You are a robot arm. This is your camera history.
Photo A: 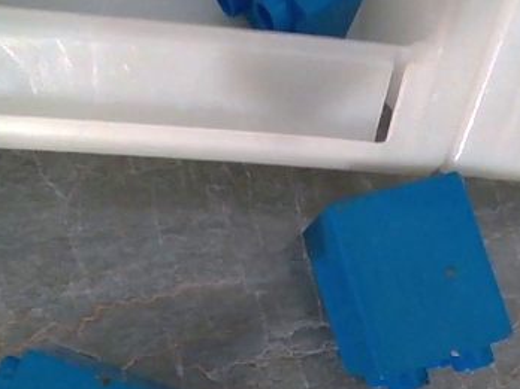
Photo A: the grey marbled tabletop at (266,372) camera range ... 15 cm
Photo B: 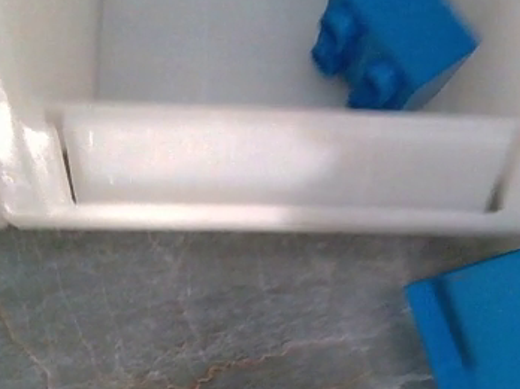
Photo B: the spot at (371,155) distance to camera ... 12 cm
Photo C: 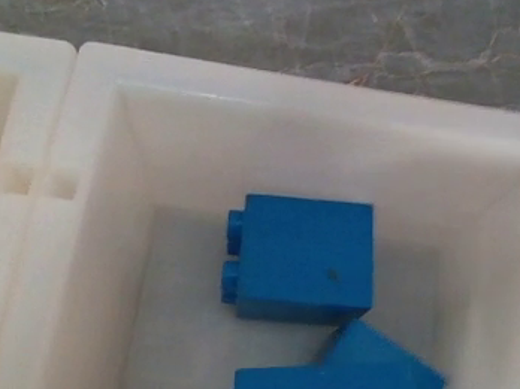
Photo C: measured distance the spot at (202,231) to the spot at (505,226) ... 10 cm
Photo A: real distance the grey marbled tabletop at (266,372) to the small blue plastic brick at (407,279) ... 5 cm
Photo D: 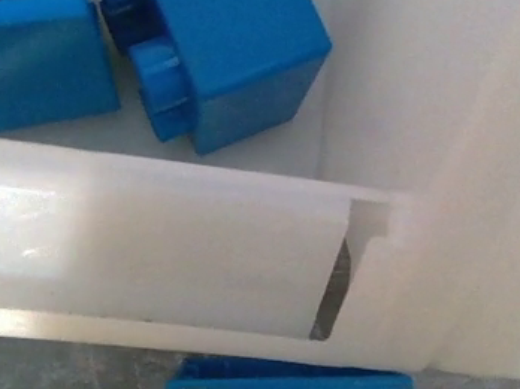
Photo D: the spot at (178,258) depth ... 6 cm
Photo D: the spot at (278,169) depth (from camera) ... 11 cm
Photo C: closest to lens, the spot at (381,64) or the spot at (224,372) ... the spot at (224,372)
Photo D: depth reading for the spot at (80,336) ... 7 cm
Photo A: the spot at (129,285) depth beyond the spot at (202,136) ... 2 cm
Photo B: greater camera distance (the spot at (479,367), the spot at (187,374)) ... the spot at (187,374)
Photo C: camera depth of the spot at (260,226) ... 17 cm
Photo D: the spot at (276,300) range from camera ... 7 cm
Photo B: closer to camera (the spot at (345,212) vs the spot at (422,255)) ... the spot at (345,212)
